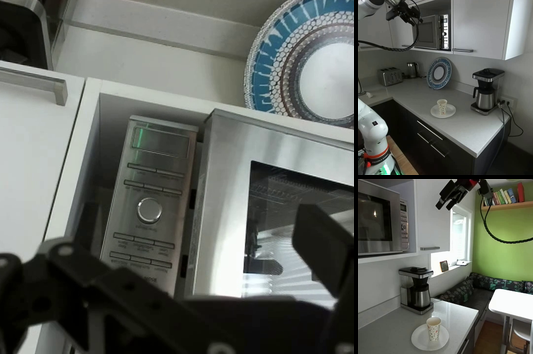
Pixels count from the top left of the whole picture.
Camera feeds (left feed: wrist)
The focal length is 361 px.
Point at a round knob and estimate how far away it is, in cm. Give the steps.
Pixel: (149, 211)
Opposite edges: (139, 201), (158, 220)
Size in pixels = sqrt((158 - 139)^2 + (220 - 201)^2) = 27 px
True size: about 2.9 cm
Depth = focal length * true size / size in pixels = 361 * 2.9 / 27 = 38.8 cm
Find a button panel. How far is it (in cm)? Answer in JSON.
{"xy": [151, 162], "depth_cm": 41.7}
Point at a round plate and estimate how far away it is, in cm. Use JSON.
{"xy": [340, 78], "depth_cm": 77.3}
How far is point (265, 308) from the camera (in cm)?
9.4
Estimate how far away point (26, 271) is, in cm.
11.3
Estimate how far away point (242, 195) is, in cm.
36.6
